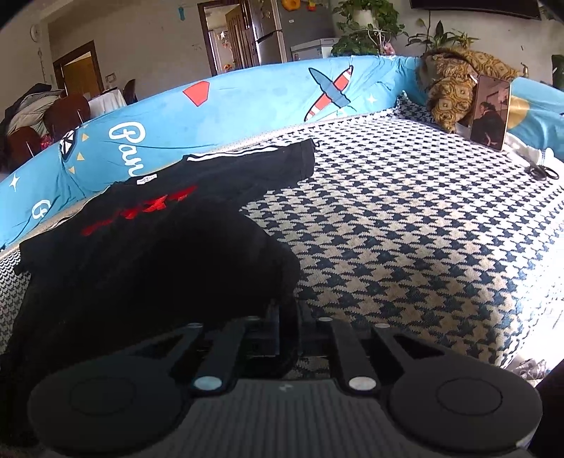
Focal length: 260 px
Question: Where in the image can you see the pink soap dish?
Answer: not found

